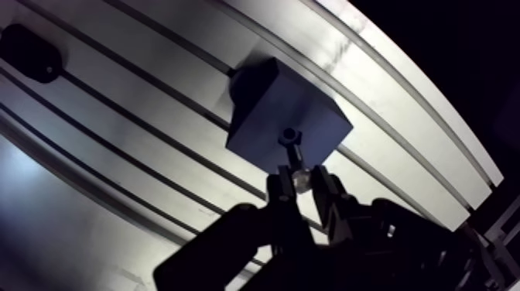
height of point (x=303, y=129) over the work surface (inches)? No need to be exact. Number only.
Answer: 3
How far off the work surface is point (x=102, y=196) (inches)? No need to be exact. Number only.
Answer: 0
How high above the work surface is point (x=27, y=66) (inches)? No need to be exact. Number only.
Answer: 1
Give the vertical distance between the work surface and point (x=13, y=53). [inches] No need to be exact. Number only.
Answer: 1
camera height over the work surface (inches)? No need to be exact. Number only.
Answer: 11
